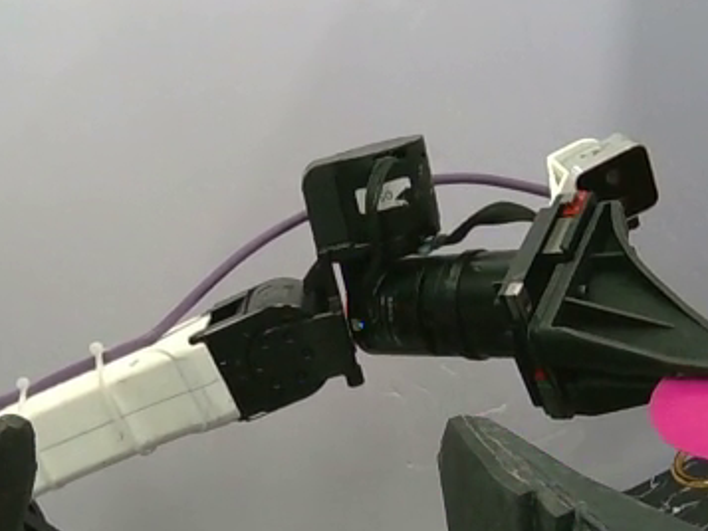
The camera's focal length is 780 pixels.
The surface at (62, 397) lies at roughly 43 cm from the camera.
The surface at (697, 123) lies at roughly 86 cm from the camera.
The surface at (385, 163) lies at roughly 41 cm from the camera.
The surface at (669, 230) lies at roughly 87 cm from the camera.
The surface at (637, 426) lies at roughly 90 cm from the camera.
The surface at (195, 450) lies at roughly 79 cm from the camera.
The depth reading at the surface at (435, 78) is 79 cm.
